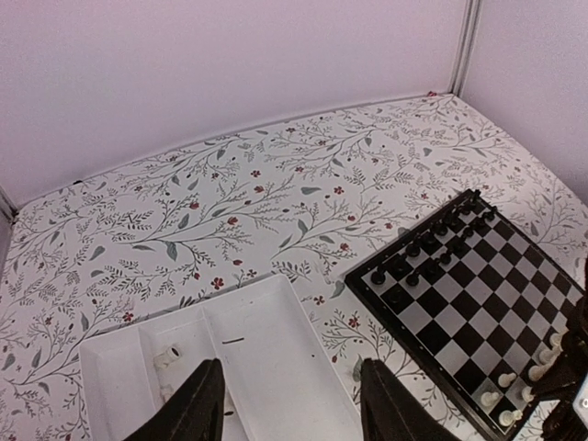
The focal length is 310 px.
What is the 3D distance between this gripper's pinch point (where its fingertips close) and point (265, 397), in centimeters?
23.8

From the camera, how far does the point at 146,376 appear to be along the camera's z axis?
280 millimetres

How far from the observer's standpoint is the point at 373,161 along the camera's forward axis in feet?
1.775

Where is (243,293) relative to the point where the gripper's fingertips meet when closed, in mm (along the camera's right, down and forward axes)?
(-54, 36, 252)

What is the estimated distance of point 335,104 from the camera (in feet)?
2.271

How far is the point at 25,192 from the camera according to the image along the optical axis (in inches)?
20.16

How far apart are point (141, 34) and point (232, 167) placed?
0.962ft

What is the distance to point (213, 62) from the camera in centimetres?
52.4

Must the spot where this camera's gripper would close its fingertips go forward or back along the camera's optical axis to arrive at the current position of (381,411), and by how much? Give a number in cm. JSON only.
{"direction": "back", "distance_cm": 1.8}

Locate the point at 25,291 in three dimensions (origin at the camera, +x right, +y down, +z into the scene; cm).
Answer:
(-42.5, 12.1, 36.6)

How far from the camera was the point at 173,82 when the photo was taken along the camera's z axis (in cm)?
51.9

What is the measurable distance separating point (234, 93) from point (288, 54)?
0.132 m

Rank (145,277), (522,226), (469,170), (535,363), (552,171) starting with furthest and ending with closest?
(552,171) > (469,170) > (522,226) > (145,277) > (535,363)

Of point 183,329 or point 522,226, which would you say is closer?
point 183,329

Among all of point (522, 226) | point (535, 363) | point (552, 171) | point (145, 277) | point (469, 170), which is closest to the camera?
point (535, 363)

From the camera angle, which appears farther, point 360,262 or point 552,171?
point 552,171

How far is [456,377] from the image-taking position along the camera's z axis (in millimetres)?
275

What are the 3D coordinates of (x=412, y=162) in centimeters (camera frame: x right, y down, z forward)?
(22.2, -9.8, 53.8)

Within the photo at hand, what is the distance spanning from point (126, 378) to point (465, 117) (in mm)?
834

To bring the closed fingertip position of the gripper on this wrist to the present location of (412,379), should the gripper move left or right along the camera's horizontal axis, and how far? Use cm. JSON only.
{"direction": "right", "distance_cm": 13.1}

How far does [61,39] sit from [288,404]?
0.631m

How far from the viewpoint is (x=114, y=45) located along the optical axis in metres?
0.426

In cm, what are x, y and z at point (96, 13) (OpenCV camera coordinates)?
(-32.1, -33.5, 37.4)

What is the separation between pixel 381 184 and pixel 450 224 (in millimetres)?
136

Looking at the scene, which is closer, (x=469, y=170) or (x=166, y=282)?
(x=166, y=282)

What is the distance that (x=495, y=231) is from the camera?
1.325ft

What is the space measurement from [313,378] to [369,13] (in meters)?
0.670
